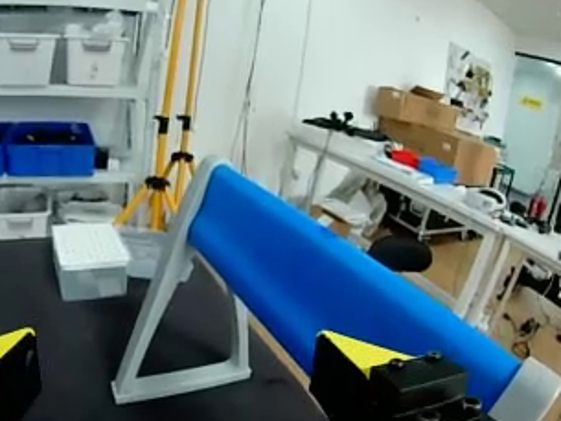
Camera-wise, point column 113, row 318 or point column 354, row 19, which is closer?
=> Point column 113, row 318 is nearer the lens.
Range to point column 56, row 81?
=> I'd say 1.48 m.
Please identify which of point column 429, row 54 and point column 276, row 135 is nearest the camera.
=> That's point column 276, row 135.
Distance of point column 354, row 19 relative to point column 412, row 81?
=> Somewhere around 1.00 m.
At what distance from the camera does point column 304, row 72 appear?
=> About 2.81 m from the camera.
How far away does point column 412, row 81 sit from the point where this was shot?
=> Maybe 3.55 m.
